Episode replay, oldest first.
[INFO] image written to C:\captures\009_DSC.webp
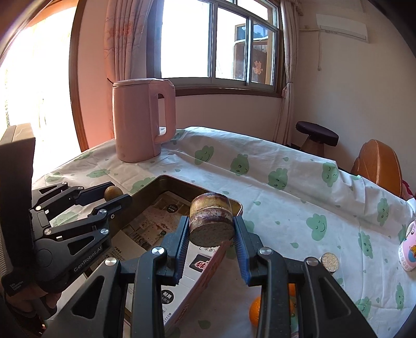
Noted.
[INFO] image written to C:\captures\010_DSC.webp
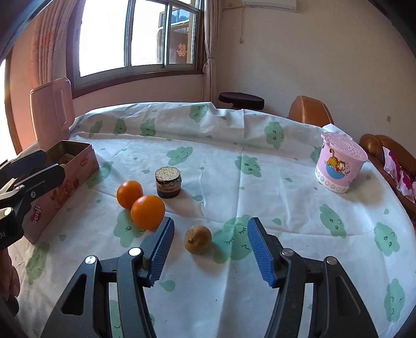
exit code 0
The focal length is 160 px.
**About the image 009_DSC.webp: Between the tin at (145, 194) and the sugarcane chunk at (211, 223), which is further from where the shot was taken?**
the tin

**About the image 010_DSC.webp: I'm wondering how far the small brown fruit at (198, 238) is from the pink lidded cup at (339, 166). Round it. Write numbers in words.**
twenty-five centimetres

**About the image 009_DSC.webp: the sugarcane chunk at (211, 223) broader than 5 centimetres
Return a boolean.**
false

